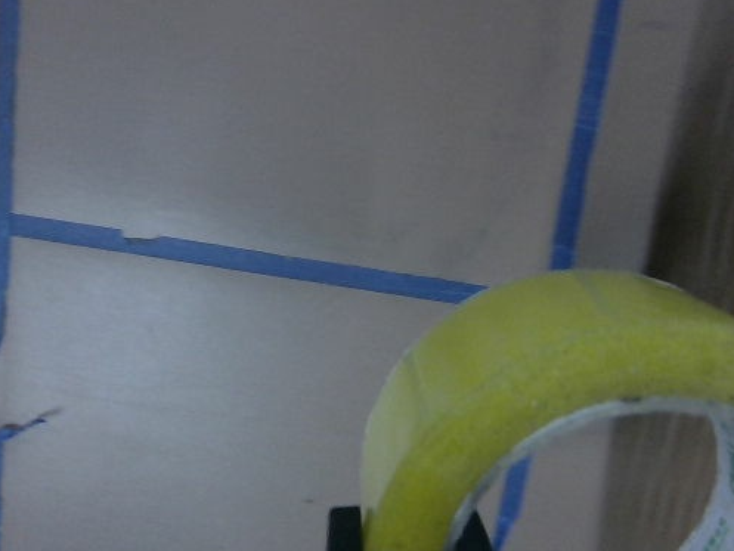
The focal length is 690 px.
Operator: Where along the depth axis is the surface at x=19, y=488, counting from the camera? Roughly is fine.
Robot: 32 cm.
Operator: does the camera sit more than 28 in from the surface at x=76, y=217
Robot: No.
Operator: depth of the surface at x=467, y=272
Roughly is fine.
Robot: 29 cm.
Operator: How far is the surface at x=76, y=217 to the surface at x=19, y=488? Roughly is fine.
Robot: 13 cm.
